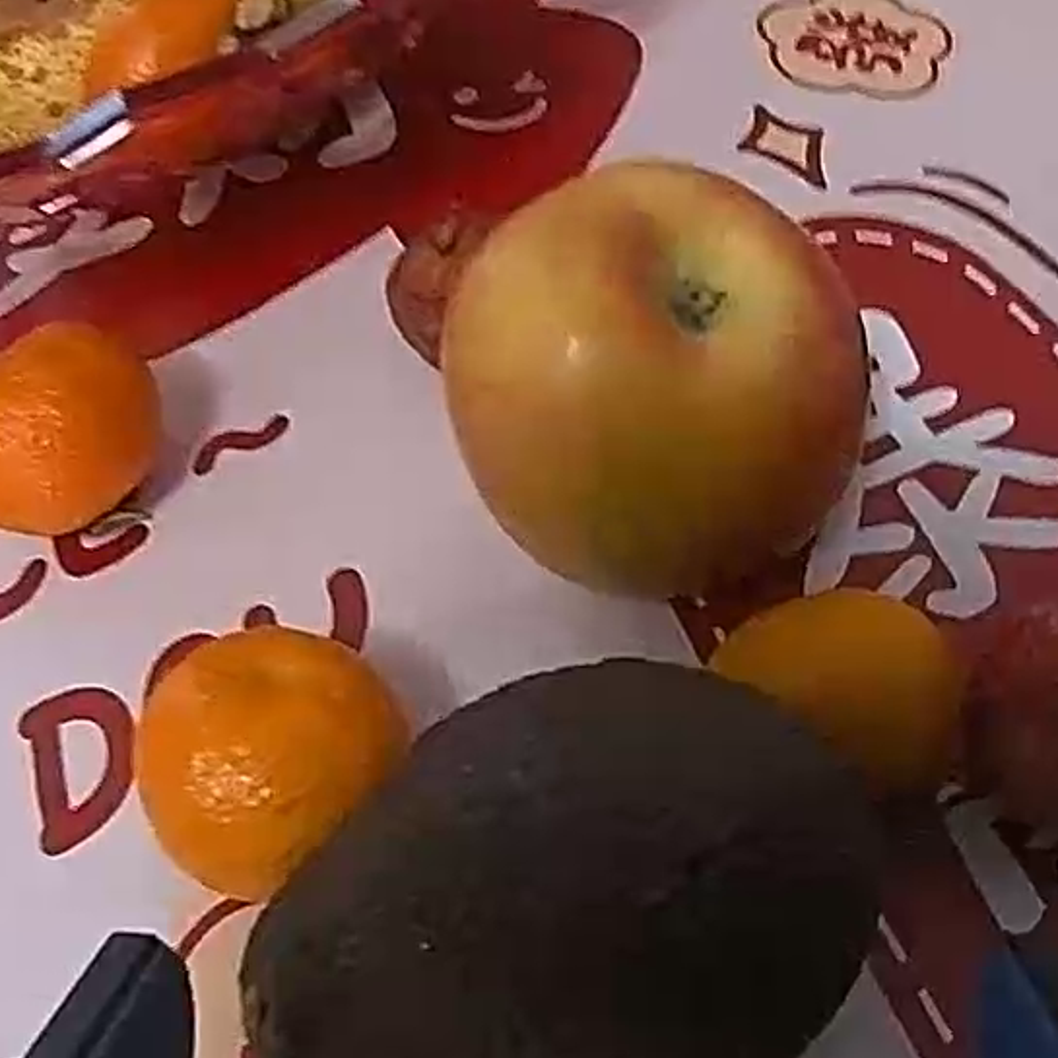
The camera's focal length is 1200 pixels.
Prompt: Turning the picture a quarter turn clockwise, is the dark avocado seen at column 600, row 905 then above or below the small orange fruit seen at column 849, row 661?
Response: above

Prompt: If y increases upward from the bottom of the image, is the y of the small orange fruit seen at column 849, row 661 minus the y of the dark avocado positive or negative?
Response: positive

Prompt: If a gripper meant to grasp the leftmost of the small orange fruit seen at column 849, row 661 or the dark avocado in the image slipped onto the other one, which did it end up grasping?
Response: the small orange fruit

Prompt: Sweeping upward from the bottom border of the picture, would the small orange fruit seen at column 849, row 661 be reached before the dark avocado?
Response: no

